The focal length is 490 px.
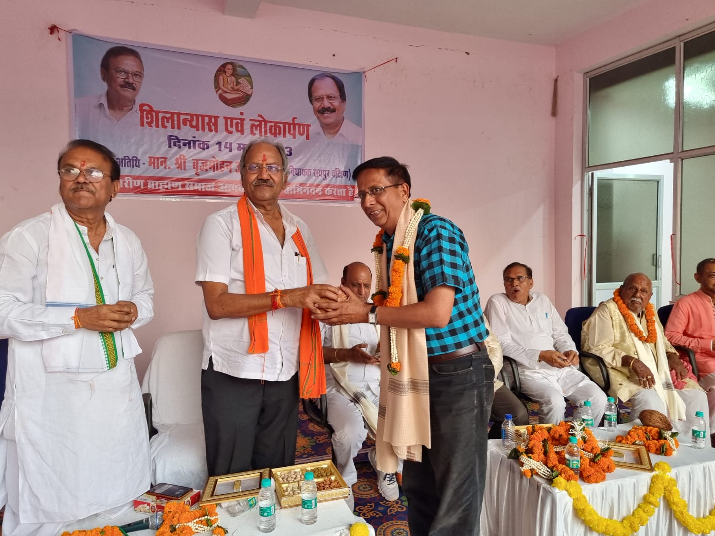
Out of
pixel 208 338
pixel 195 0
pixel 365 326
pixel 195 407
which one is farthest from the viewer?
pixel 195 0

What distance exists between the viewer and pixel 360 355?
3.10 meters

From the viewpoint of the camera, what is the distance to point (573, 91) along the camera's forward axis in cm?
539

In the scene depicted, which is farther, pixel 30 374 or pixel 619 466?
pixel 619 466

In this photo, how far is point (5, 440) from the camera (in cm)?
167

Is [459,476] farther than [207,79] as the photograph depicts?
No

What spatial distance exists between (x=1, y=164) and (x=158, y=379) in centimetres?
233

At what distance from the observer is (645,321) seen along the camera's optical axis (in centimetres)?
375

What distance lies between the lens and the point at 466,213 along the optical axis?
17.4ft

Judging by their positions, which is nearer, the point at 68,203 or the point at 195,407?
the point at 68,203

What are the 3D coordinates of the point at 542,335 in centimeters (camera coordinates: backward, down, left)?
(-378, 52, -142)

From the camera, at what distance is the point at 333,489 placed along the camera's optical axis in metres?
1.79

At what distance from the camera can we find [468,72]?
206 inches

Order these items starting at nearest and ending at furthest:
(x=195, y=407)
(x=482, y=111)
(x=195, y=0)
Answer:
(x=195, y=407)
(x=195, y=0)
(x=482, y=111)

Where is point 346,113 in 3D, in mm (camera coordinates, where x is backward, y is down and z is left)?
(-4749, -1501, 109)

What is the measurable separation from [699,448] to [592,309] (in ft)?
6.47

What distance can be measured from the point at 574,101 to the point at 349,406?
14.3ft

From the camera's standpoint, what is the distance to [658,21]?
14.7ft

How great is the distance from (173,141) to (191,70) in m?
0.64

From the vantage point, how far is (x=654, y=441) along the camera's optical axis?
2.41 meters

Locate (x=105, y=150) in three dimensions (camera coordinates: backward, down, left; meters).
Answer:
(-1.78, -0.43, 0.92)

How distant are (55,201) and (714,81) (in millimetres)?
5575

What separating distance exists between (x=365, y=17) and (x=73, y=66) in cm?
264
